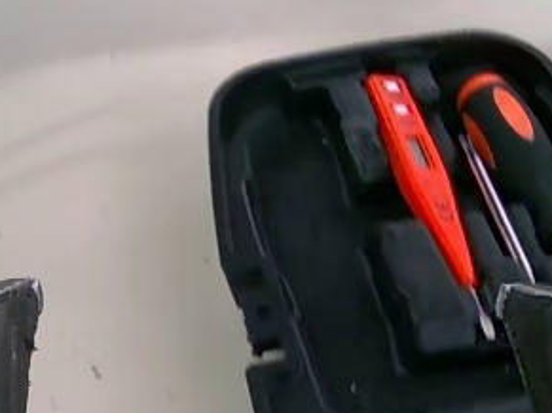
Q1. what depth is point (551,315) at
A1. Point (551,315) sits about 9.2 cm away.

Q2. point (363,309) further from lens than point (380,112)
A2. No.

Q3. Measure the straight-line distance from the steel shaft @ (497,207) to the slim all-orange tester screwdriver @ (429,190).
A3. Best guess: 2.4 cm.

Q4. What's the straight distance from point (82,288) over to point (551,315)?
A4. They're about 21.0 cm apart.

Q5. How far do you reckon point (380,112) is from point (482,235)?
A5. The distance is about 6.7 cm.

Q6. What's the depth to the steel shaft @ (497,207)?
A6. It's roughly 27.0 cm from the lens.

